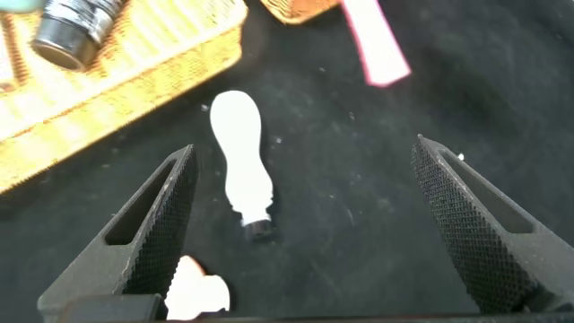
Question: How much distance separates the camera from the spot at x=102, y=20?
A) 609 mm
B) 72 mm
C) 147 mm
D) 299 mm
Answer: D)

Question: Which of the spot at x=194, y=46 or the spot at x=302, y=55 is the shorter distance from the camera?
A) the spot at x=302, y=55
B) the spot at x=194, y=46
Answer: B)

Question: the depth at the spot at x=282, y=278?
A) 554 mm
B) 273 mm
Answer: B)

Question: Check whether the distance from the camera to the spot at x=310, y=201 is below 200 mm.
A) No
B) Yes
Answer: A)

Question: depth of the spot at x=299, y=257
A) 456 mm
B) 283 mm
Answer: B)

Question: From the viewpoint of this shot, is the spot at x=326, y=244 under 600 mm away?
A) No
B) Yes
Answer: B)

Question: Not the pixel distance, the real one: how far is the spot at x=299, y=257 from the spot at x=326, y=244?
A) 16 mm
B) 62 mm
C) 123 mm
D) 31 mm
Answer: D)

